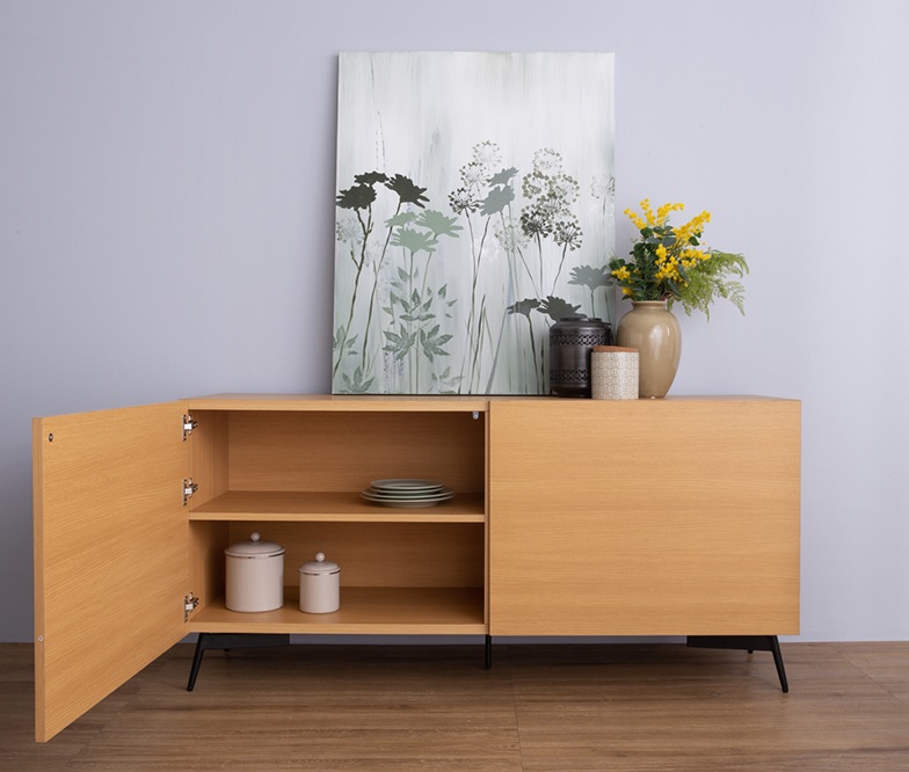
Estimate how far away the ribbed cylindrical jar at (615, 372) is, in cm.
243.4
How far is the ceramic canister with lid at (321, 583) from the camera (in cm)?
253.7
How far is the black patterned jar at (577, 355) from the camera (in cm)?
256.8
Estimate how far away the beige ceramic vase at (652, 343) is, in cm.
256.8
